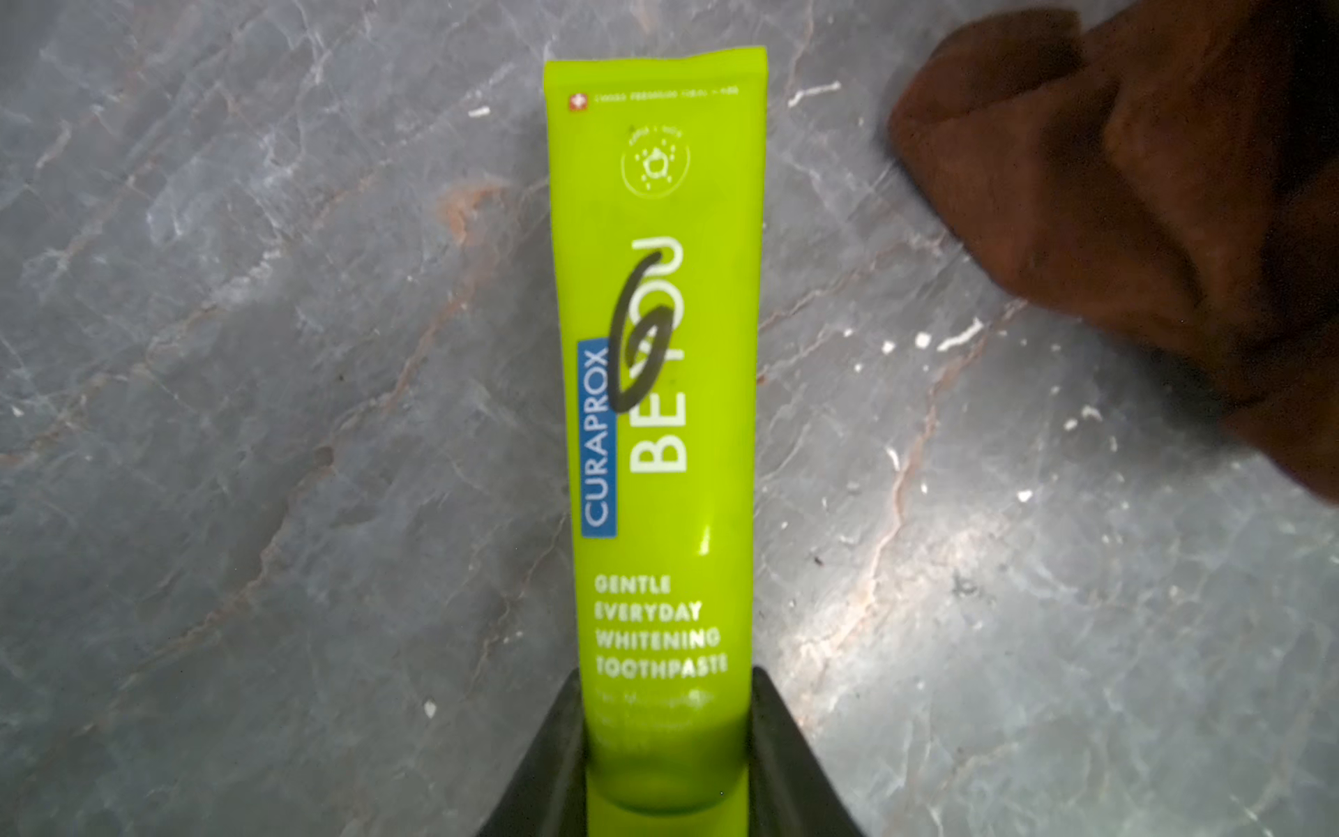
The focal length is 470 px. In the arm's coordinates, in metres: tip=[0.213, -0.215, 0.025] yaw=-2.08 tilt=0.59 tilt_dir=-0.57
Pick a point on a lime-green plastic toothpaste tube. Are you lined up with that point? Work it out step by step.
Lime-green plastic toothpaste tube: pixel (657, 129)
Spot straight below the gripper: (665, 687)
Offset right in the image ≈ -0.002 m
Offset up in the image ≈ 0.102 m
Image right, in the arm's axes = (cos(yaw), sin(yaw)) = (cos(-2.08), sin(-2.08)) = (-0.487, -0.873)
Image up, in the arm's axes = (-sin(yaw), cos(yaw)) = (0.873, -0.487)
Move = offset right × image right + offset up × image up = -0.002 × (-0.487, -0.873) + 0.102 × (0.873, -0.487) = (0.090, -0.048) m
Goal = tip + move = (0.213, -0.215) + (0.090, -0.048) = (0.303, -0.263) m
Length of the move = √(0.090² + (-0.048)²) = 0.102 m
Lined up (within 0.02 m)? 0.102 ≥ 0.02, so no
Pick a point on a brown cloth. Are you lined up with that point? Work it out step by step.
Brown cloth: pixel (1123, 158)
Spot straight below the gripper: (665, 687)
Offset right in the image ≈ 0.106 m
Offset up in the image ≈ 0.107 m
Image right, in the arm's axes = (cos(yaw), sin(yaw)) = (cos(-2.08), sin(-2.08)) = (-0.487, -0.873)
Image up, in the arm's axes = (-sin(yaw), cos(yaw)) = (0.873, -0.487)
Move = offset right × image right + offset up × image up = 0.106 × (-0.487, -0.873) + 0.107 × (0.873, -0.487) = (0.042, -0.145) m
Goal = tip + move = (0.213, -0.215) + (0.042, -0.145) = (0.255, -0.360) m
Length of the move = √(0.042² + (-0.145)²) = 0.151 m
Lined up (within 0.02 m)? 0.151 ≥ 0.02, so no
